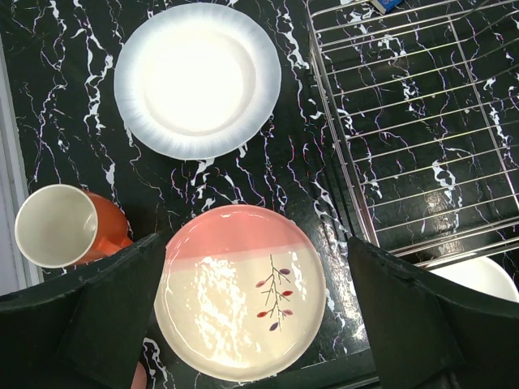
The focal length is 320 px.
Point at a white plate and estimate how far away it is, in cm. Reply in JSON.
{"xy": [197, 83], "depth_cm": 41.8}
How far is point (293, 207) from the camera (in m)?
0.410
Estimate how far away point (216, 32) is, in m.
0.410
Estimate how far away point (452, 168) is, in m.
0.415
